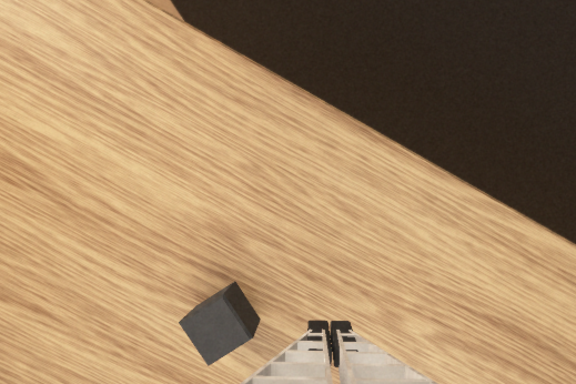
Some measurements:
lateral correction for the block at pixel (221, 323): Left.
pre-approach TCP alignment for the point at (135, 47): Left 121 mm, up 164 mm.
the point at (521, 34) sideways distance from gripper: Right 188 mm.
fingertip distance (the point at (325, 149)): 110 mm.
